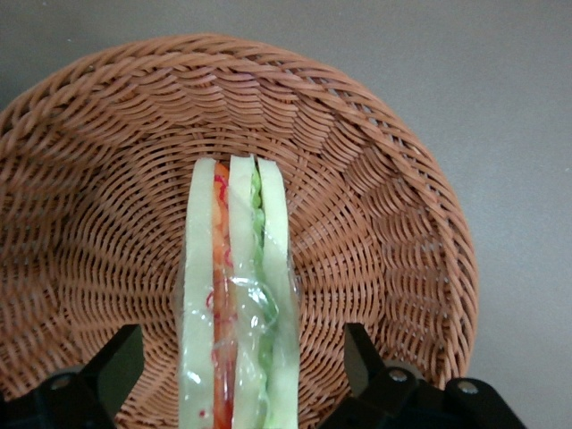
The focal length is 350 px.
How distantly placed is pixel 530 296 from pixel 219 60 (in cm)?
25.6

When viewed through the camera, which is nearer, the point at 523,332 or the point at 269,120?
the point at 269,120

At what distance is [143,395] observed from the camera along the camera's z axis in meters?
0.243

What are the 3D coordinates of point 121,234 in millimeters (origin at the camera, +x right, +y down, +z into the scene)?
(-107, 10, 221)

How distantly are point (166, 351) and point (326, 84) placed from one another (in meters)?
0.198

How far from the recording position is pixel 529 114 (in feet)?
0.728

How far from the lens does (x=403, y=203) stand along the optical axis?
188mm

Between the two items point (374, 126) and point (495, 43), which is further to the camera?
point (495, 43)

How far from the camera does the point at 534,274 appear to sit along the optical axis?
0.242 metres

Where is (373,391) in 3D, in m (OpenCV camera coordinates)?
(0.025, 0.050, 0.100)

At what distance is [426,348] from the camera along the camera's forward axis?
20.1cm

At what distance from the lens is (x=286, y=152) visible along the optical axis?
20.9 cm

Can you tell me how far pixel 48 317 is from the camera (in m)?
0.227

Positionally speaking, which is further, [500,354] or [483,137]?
[500,354]

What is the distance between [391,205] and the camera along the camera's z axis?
0.194m

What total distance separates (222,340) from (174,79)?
12.7cm

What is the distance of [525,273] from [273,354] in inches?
7.88

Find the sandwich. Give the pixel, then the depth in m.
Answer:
(237, 295), 0.147 m
